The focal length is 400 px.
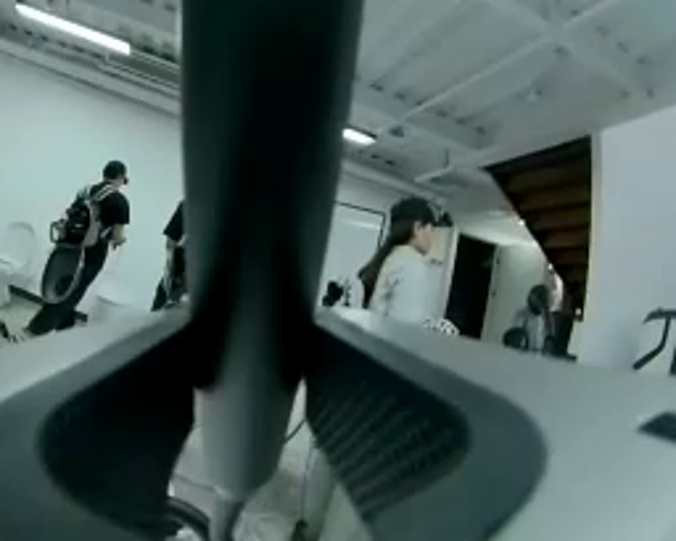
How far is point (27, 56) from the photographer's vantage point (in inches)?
115.27

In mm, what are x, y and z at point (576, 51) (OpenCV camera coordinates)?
(1473, -1140, 1999)

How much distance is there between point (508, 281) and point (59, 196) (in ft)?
18.02

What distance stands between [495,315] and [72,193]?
5323 mm

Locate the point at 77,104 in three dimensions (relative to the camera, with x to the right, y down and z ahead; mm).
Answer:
(-2825, -1651, 3452)

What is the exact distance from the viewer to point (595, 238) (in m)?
2.82

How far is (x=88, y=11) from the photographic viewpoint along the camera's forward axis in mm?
2530

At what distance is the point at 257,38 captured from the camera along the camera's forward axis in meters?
0.05

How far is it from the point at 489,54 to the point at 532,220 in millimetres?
2372

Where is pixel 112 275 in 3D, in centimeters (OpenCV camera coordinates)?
(-232.3, 18.2, 387.5)

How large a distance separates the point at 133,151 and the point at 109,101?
0.65 meters

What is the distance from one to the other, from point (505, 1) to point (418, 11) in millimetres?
659

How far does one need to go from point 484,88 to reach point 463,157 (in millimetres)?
1071

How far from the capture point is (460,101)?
10.611 ft

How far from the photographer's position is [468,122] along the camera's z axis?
362.0cm

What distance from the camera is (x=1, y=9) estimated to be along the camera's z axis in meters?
2.53

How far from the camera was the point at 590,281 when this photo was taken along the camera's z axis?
9.282ft

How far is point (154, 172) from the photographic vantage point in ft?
12.81
